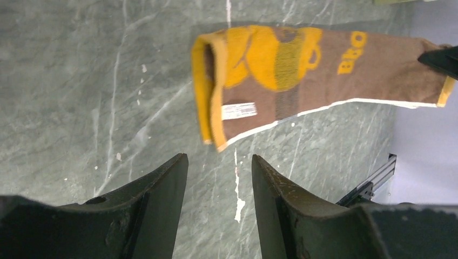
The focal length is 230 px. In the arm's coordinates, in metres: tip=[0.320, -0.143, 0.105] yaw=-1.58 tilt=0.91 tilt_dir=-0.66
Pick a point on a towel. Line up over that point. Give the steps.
Towel: pixel (275, 73)
Spot straight below the gripper: (157, 130)
Offset right in the image ≈ 0.154 m
Offset up in the image ≈ 0.059 m
Image right, in the arm's axes = (cos(yaw), sin(yaw)) = (cos(-1.58), sin(-1.58)) = (-0.009, -1.000)
Image up, in the arm's axes = (-sin(yaw), cos(yaw)) = (1.000, -0.009)
Move = offset right × image right + offset up × image up = 0.154 × (-0.009, -1.000) + 0.059 × (1.000, -0.009) = (0.058, -0.155) m
New position = tip + move = (0.320, -0.143) + (0.058, -0.155) = (0.378, -0.298) m
Length of the move = √(0.058² + (-0.155)²) = 0.165 m
Lined up before moving (within 0.02 m)? 0.165 ≥ 0.02, so no
